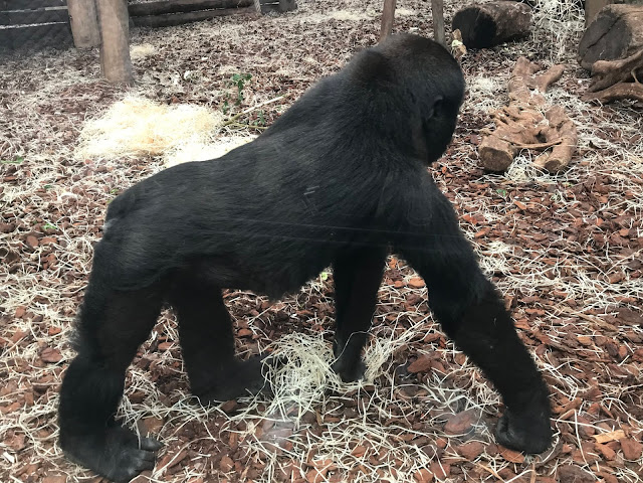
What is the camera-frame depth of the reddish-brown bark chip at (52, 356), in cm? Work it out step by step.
Edge pixels: (40, 355), (62, 355)
Actual size across the line of sight ≈ 10.9 cm
Apparent size = 62 - 40 = 22 px
Focal length ≈ 580 px
Depth = focal length · actual size / apparent size = 580 · 10.9 / 22 = 287.4 cm
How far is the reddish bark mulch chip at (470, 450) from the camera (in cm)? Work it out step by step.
Edge pixels: (456, 449), (484, 449)
Actual size across the line of sight ≈ 11.6 cm
Apparent size = 484 - 456 = 28 px
Depth = focal length · actual size / apparent size = 580 · 11.6 / 28 = 240.3 cm
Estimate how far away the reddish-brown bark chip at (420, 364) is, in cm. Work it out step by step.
Edge pixels: (408, 372), (430, 359)
Actual size across the line of sight ≈ 12.6 cm
Apparent size = √((430 - 408)² + (372 - 359)²) = 26 px
Depth = focal length · actual size / apparent size = 580 · 12.6 / 26 = 281.1 cm
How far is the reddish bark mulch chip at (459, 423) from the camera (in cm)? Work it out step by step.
Edge pixels: (443, 429), (479, 417)
Actual size across the line of sight ≈ 16.6 cm
Apparent size = √((479 - 443)² + (429 - 417)²) = 38 px
Depth = focal length · actual size / apparent size = 580 · 16.6 / 38 = 253.4 cm
